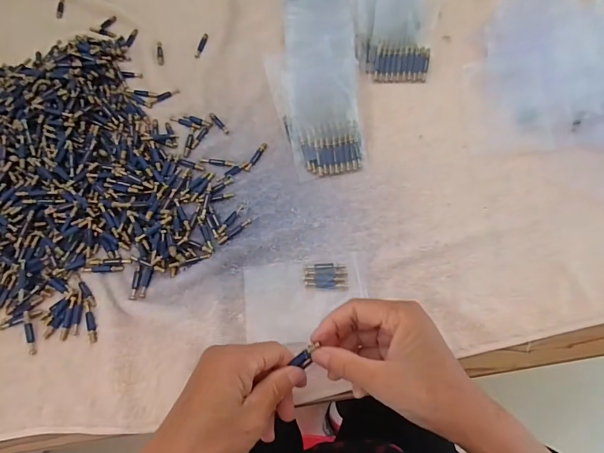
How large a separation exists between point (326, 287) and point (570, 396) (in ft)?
5.187

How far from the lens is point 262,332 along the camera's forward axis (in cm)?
32.3

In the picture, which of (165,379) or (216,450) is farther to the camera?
(165,379)

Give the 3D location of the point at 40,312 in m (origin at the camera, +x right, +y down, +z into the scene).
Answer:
(-0.250, 0.082, 0.347)

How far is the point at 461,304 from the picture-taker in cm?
34.0

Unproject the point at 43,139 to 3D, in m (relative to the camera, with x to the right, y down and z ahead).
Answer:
(-0.287, -0.096, 0.414)

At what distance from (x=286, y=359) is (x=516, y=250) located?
0.247 meters

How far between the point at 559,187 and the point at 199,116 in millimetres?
394

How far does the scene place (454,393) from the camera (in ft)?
0.782

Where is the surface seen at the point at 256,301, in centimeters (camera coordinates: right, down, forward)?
(-4.3, 7.0, 34.3)

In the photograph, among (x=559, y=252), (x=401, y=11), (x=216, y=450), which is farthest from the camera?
(x=401, y=11)

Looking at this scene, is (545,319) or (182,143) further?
(182,143)

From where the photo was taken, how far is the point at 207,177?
408 mm

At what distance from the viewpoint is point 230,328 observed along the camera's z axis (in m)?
0.334

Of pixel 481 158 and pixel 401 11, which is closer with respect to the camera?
pixel 481 158

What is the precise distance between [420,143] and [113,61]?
15.35 inches

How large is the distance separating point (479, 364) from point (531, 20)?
396mm

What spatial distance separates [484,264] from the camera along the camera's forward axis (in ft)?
1.183

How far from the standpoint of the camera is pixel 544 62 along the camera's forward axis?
17.17 inches

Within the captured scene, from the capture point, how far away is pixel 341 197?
1.299 ft

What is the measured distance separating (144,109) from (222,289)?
251 millimetres

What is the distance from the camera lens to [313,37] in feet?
1.431

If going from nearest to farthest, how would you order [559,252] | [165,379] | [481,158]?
[165,379], [559,252], [481,158]
